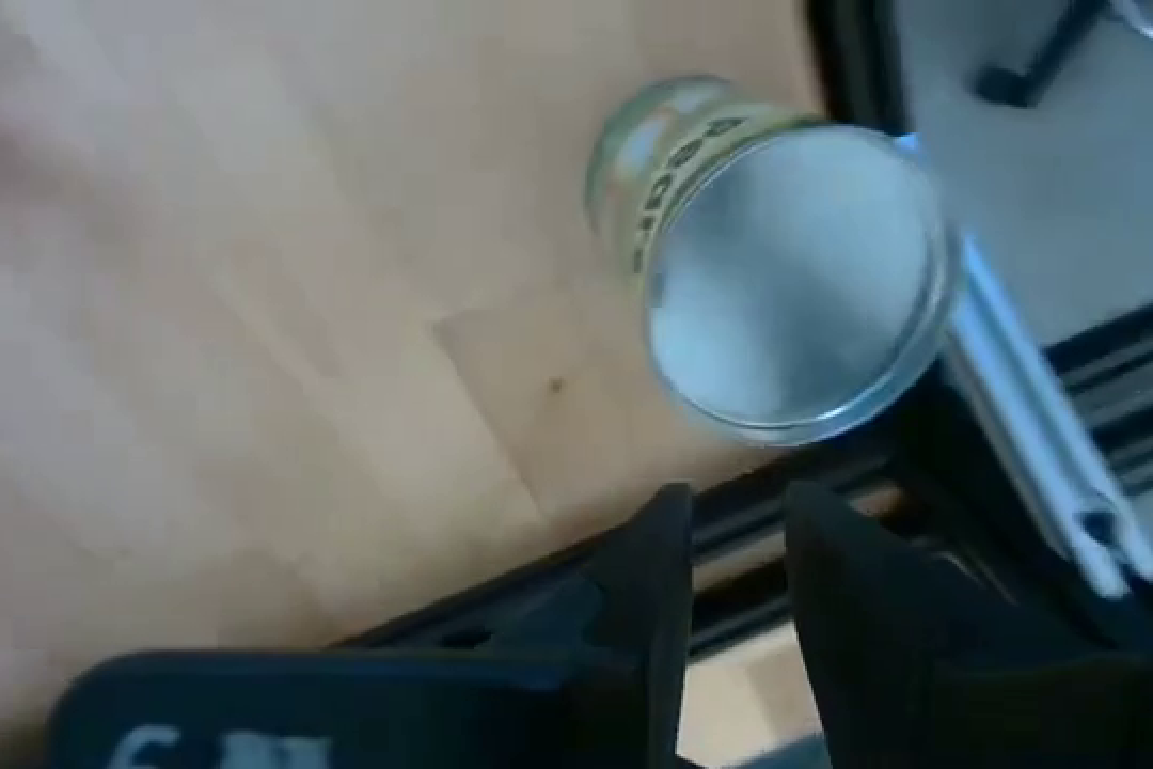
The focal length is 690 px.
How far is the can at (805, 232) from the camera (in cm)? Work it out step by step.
Physical size ~ 6.3 cm
Endpoints: (640, 305), (929, 178)
Size in pixels = sqrt((929 - 640)**2 + (305 - 178)**2) = 316 px
Distance from the camera = focal length * physical size / size in pixels = 690 * 6.3 / 316 = 13.8 cm
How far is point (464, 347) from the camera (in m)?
0.23
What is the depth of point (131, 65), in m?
0.17
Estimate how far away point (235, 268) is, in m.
0.20
